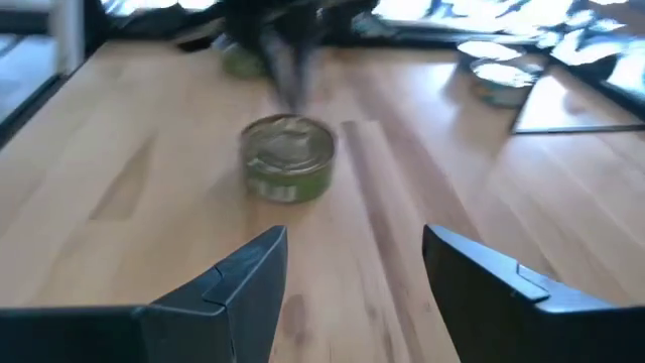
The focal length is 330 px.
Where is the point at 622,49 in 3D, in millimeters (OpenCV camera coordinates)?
(463, -208, 510)

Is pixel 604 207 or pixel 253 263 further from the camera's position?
pixel 604 207

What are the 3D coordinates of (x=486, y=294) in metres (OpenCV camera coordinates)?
(0.034, 0.025, 0.071)

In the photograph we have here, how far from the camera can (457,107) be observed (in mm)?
419

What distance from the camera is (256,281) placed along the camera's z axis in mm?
72

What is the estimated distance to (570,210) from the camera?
0.293m

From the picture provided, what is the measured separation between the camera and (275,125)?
10.52 inches

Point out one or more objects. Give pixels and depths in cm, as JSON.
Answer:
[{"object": "green label", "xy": [311, 187], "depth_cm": 26.4}]

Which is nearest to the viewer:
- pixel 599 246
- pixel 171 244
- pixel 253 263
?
pixel 253 263

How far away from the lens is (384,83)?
1.482 ft

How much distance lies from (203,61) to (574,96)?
1.767 ft

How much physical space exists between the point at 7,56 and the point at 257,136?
0.411 m

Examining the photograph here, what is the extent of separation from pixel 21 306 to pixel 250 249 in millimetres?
204

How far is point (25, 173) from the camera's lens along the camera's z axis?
0.890ft

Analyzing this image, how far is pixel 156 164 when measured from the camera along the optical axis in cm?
29.3

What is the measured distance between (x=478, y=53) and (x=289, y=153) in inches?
14.65

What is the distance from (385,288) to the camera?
8.72 inches

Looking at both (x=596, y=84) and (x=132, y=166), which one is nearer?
(x=132, y=166)
